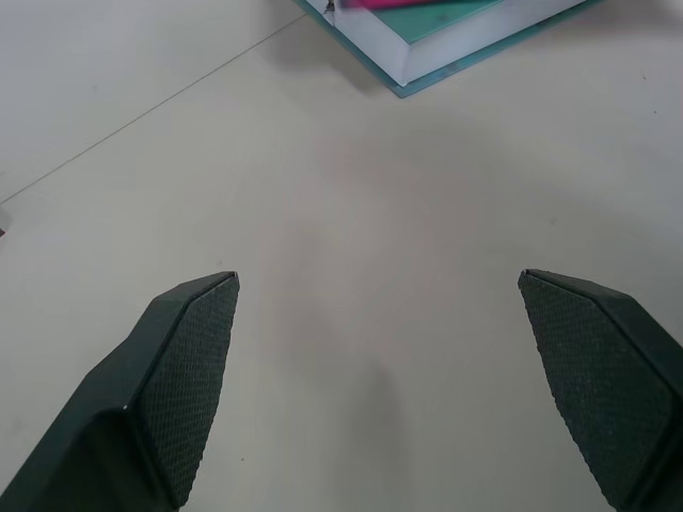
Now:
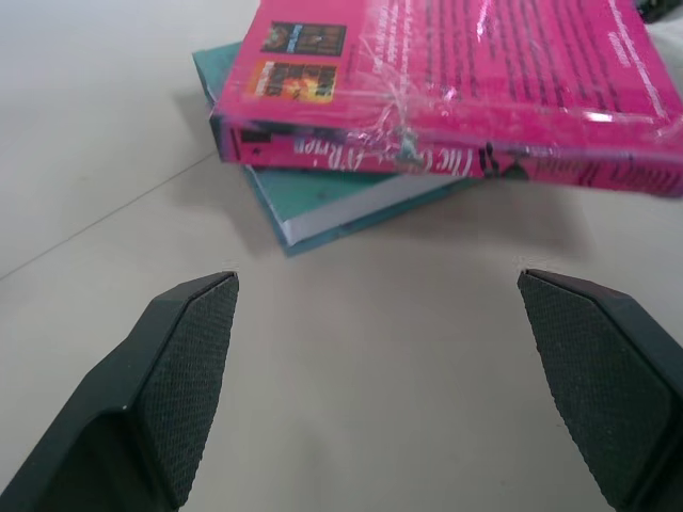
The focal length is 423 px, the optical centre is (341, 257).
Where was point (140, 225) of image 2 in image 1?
[164, 134]
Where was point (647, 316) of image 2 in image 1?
on the gripper
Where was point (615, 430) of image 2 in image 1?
on the gripper
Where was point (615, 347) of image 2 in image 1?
on the gripper
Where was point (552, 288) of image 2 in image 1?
on the gripper
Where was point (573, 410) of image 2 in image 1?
on the gripper
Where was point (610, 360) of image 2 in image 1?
on the gripper
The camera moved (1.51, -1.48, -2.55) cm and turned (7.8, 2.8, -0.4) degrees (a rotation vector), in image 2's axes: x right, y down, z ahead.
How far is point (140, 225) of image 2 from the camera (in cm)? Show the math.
Same point in image 1: (164, 134)
Lens distortion: small
Corrected for the turn = (164, 134) rotated by (-7.8, -2.8, 0.4) degrees = (146, 191)
Disparity in y = 191 − 225 = -34 px
Pixels from centre = 191 − 257 = -66 px
Depth = (focal length × move down − pixels from centre × move ahead) ÷ disparity = (423 × (-1.48) − (-66) × (-2.55)) ÷ (-34) = (-626.04 − 168.3) ÷ (-34) = -794.34 ÷ (-34) = 23.4 cm
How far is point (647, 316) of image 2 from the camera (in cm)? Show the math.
Same point in image 1: it moves with the camera, so can't triangulate
Depth by eye ≈ 7.0 cm
